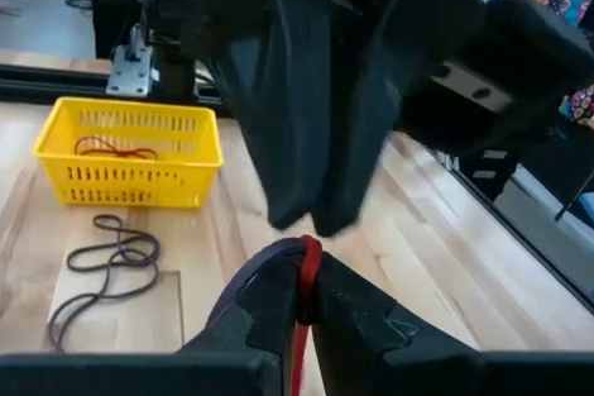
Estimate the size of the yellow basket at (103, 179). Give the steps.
Actual size ≈ 15.1 cm
Edges: (34, 148), (221, 158)
Apparent size = sqrt((221 - 34)^2 + (158 - 148)^2) = 187 px
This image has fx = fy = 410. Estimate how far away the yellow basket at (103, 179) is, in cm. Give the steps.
Depth = focal length * actual size / apparent size = 410 * 15.1 / 187 = 33.1 cm
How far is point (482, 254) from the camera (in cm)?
41.0
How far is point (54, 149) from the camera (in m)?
0.361
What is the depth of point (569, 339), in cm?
33.5
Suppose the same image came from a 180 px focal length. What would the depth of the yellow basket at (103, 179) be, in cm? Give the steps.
Depth = focal length * actual size / apparent size = 180 * 15.1 / 187 = 14.5 cm
